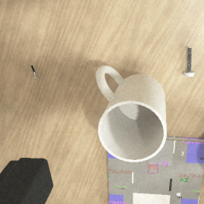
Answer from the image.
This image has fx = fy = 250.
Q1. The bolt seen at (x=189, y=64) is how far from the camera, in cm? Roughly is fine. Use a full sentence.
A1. Seen from the camera, the bolt seen at (x=189, y=64) lies at a depth of 33 centimeters.

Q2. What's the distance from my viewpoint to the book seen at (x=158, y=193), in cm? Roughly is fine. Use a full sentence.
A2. The book seen at (x=158, y=193) lies at roughly 41 centimeters from the camera.

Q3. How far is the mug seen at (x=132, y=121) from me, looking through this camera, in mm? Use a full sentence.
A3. The mug seen at (x=132, y=121) appears at a camera distance of 374 millimeters.

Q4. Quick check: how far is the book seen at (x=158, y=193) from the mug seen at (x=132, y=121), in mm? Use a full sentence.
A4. From the book seen at (x=158, y=193) to the mug seen at (x=132, y=121) it is 141 millimeters.

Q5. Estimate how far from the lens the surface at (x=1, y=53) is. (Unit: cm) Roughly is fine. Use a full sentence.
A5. The surface at (x=1, y=53) has a depth from the camera of 40 centimeters.

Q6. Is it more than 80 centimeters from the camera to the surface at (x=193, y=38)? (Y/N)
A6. N

